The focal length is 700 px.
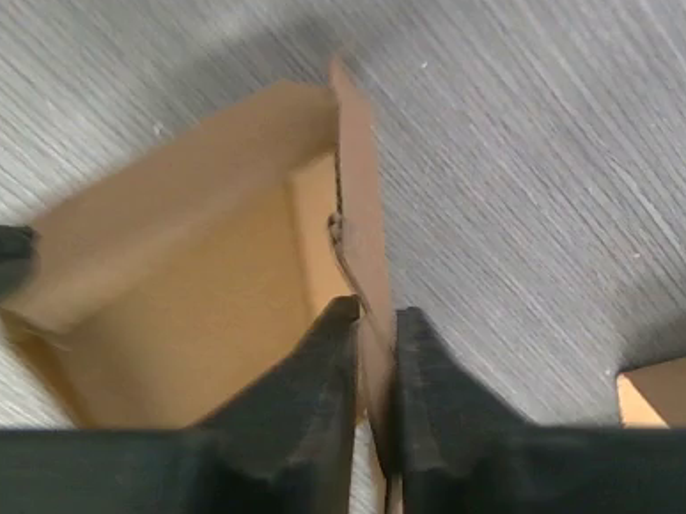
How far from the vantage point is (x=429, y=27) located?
0.21m

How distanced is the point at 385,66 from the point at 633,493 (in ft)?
0.63

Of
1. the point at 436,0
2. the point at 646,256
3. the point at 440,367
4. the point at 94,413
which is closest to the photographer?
the point at 440,367

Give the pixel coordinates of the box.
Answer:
(190, 284)

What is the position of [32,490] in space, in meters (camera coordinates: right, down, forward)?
(-0.015, 0.011, 0.034)

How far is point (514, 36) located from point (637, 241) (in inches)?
3.55

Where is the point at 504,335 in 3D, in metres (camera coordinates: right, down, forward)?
(0.062, 0.030, 0.263)

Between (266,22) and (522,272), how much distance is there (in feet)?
0.41

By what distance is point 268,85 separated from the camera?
21.3 centimetres

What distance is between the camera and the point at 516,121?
0.22 metres

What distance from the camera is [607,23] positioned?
0.21 meters

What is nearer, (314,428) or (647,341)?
(314,428)

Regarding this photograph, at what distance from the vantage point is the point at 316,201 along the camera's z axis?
0.734ft

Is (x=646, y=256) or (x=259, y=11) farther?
(x=646, y=256)

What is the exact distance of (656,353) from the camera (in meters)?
0.27

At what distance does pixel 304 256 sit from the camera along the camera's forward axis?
23.4 cm

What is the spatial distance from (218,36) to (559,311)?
0.15 metres

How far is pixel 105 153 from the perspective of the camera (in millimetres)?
223
